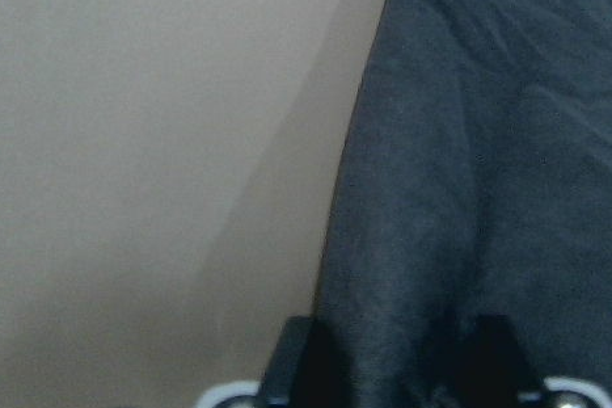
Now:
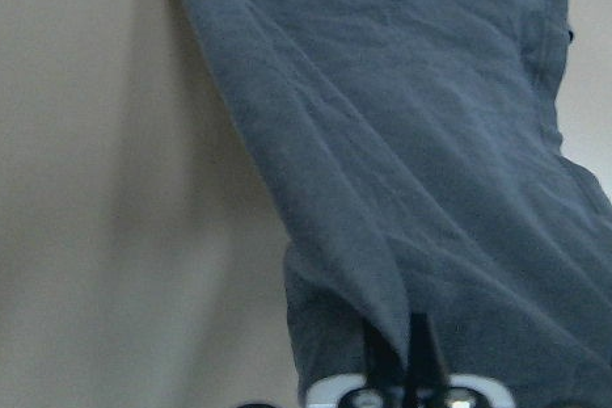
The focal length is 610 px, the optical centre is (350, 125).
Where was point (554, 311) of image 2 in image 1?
out of view
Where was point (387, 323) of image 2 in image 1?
moved
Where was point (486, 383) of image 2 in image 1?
on the gripper
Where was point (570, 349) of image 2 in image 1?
out of view
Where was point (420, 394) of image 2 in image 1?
on the gripper
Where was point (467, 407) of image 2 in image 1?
on the gripper
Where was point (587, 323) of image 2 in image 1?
out of view
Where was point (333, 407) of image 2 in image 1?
on the gripper
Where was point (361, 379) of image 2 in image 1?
on the gripper
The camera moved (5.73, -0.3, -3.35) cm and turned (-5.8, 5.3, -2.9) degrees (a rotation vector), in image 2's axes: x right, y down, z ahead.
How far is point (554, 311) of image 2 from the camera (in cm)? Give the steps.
Match in image 1: out of view, so can't triangulate
Depth ≈ 27.9 cm
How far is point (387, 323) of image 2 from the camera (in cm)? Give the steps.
Match in image 1: it moved, so can't triangulate
Depth ≈ 13.6 cm
